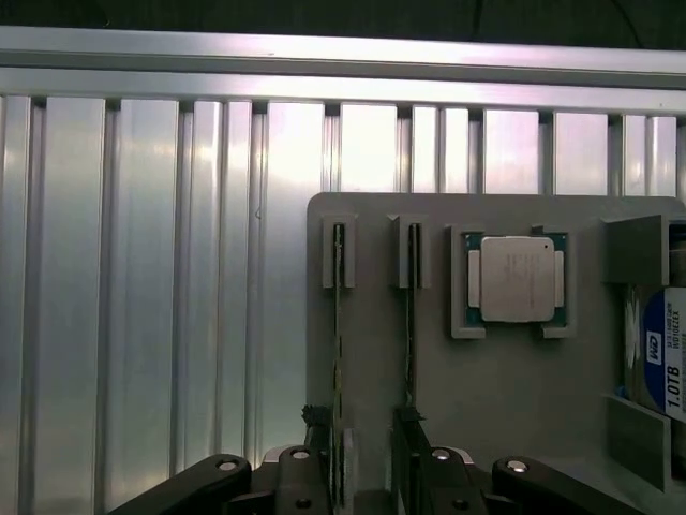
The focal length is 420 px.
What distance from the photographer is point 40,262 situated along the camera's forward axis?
0.737 feet

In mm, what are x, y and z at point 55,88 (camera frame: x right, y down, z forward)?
(-156, -94, 227)

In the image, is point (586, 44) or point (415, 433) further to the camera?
point (586, 44)

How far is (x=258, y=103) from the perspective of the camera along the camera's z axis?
9.15 inches

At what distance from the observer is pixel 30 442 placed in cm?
22.3

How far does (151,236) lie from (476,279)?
172 millimetres

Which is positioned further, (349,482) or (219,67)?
(219,67)

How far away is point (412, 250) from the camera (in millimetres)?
198

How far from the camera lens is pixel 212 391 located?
226 mm

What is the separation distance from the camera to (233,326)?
0.228 meters

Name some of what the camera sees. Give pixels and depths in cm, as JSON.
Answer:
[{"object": "grey holder", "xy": [482, 408], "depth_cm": 22.2}, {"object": "square silver processor chip", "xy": [517, 279], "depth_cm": 21.1}, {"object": "hard drive", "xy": [670, 370], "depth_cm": 19.1}]

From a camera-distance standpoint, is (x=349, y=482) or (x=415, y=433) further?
(x=349, y=482)

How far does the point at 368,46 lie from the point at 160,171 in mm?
133

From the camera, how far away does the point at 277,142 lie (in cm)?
23.0

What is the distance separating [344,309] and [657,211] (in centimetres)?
18.1

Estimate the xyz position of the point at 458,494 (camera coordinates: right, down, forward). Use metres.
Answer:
(0.025, 0.050, 0.090)

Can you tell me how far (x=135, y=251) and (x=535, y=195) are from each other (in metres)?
0.218

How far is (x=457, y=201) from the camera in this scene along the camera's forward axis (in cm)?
22.6
